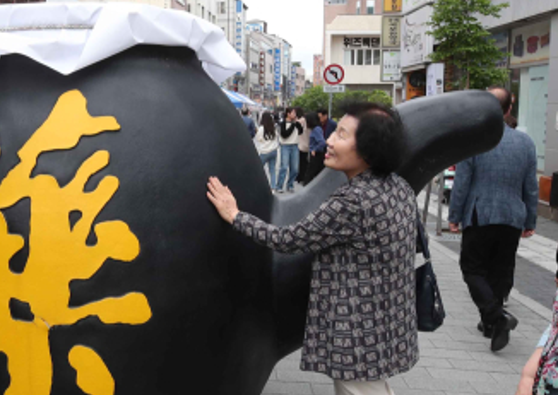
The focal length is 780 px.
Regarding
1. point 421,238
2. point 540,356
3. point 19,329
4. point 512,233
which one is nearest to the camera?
point 540,356

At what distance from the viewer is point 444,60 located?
13.4m

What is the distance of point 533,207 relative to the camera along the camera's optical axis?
6.13m

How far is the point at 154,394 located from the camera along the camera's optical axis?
9.47 ft

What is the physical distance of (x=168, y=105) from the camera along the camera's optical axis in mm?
3062

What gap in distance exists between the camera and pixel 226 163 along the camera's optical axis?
3188 mm

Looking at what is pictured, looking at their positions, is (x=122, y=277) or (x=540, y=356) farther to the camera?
(x=122, y=277)

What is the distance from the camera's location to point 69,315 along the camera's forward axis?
9.07 ft

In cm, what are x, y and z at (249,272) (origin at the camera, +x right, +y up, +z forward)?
(-13, -31, 323)

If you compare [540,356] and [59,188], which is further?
[59,188]

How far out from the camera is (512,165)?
598 cm

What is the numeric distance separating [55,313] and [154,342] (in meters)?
0.38

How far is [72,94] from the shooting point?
2960 mm

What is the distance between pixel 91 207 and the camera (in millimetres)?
2812

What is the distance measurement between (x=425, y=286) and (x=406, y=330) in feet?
1.15

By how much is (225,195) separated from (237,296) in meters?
0.42

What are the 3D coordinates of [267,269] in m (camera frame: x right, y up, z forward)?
(-0.05, -0.31, 3.41)

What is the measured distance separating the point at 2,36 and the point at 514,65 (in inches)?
619

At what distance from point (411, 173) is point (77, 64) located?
5.14 feet

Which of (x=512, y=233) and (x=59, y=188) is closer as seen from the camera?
(x=59, y=188)

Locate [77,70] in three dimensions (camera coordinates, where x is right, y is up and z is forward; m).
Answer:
(-0.78, 0.49, 3.00)

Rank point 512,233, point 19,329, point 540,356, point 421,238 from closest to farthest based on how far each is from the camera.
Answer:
point 540,356, point 19,329, point 421,238, point 512,233

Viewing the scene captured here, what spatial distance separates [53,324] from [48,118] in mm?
775
